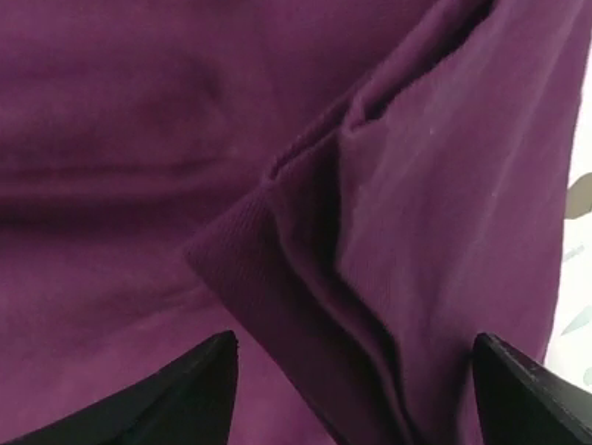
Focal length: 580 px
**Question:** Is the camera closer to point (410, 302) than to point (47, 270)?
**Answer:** Yes

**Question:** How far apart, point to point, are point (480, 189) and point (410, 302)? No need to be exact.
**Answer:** Approximately 33 mm.

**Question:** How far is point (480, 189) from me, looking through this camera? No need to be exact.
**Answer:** I'd estimate 140 mm.

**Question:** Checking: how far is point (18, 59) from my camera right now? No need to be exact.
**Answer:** Maybe 156 mm.

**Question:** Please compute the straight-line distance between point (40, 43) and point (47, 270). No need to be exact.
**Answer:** That's roughly 60 mm.

